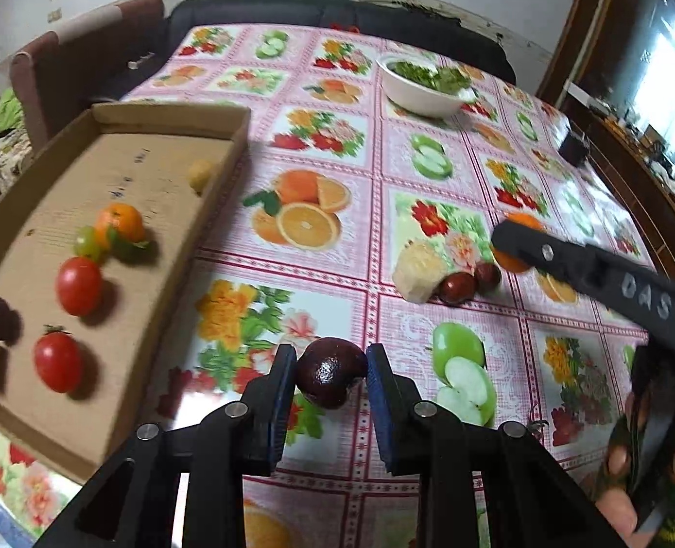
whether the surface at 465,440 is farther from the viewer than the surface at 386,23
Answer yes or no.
no
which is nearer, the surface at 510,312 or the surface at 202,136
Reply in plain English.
That would be the surface at 510,312.
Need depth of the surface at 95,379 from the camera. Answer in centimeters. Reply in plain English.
It's 11.9 centimeters away.
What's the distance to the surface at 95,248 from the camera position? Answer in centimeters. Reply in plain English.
Somewhere near 14.8 centimeters.
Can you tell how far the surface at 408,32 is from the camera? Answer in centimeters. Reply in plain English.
106.6 centimeters.
